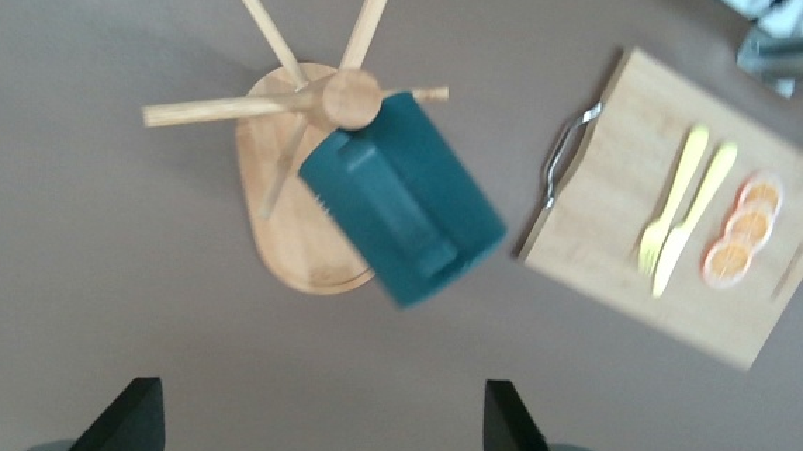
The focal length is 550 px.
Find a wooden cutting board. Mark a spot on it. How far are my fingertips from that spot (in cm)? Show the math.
Where the fingertips would meet: at (323, 411), depth: about 16.4 cm
Wooden cutting board: at (582, 242), depth: about 56.3 cm
Forward = object depth - fingertip depth = 56.3 - 16.4 = 39.9 cm
Right of the fingertips: about 24.4 cm
Down from the fingertips: about -2.4 cm
Straight-line distance = sqrt(forward^2 + right^2 + down^2) = sqrt(39.9^2 + 24.4^2 + (-2.4)^2) = 46.8 cm
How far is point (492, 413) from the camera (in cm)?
14.0
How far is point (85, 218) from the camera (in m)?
0.487
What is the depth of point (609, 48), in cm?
54.6
